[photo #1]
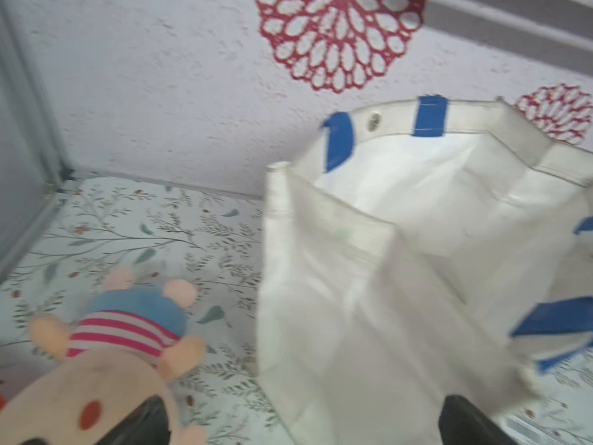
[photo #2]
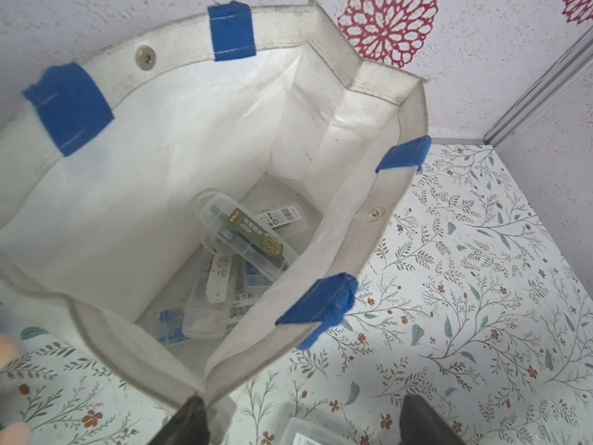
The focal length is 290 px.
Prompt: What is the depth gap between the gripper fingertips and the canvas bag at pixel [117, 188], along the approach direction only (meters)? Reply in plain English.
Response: It's 0.151 meters.

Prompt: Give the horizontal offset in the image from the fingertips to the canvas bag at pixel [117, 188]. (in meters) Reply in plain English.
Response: 0.145 meters to the left.

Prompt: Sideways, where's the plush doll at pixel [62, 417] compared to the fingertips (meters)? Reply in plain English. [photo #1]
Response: 0.147 meters to the left, approximately.

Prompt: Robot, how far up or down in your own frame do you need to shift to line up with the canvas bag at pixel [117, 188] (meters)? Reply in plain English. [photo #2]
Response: Moving 0.024 meters up aligns it.

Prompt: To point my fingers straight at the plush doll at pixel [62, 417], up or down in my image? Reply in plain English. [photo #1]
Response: Move the hand down.

